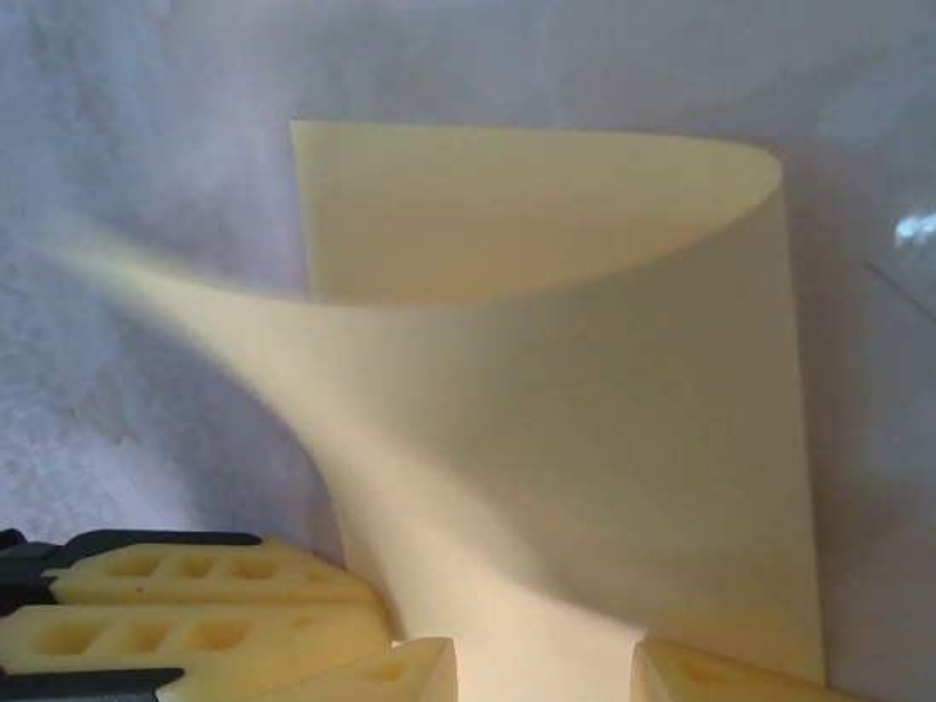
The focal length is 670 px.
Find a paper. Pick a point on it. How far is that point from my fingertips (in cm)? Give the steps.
Where the fingertips would meet: pixel (550, 669), depth ≈ 9.3 cm
Paper: pixel (563, 426), depth ≈ 8.5 cm
Forward = object depth − fingertip depth = 8.5 − 9.3 = -0.8 cm
Right of the fingertips ≈ 0.2 cm
Down from the fingertips ≈ -3.4 cm
Total distance = √(forward² + right² + down²) = √((-0.8)² + 0.2² + (-3.4)²) = 3.5 cm
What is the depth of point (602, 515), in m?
0.085
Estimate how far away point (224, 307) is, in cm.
13.5
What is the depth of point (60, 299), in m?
0.204
